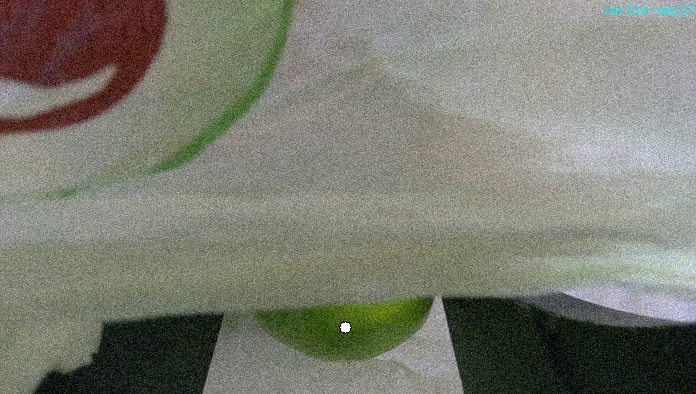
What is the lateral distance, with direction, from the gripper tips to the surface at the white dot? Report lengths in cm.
right: 0.5

